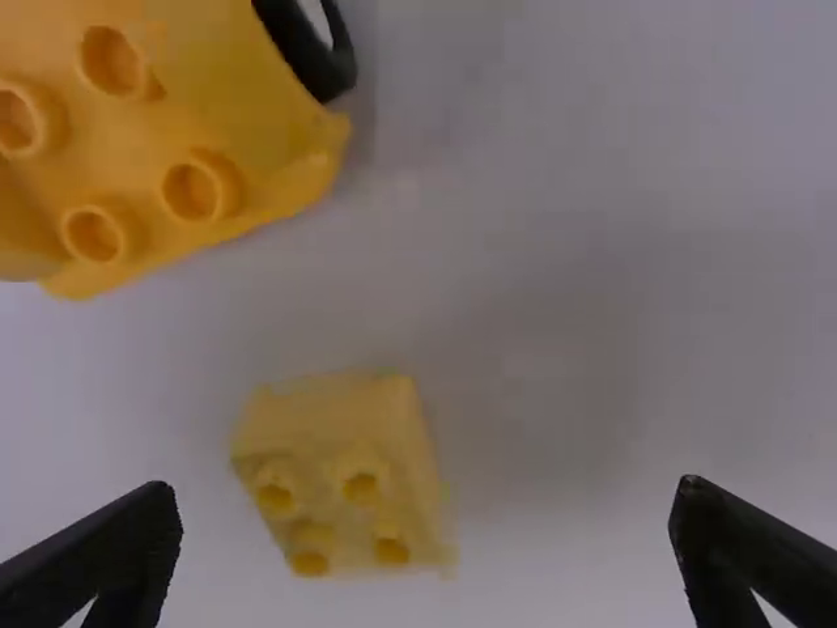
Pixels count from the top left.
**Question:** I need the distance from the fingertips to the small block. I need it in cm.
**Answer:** 1.6

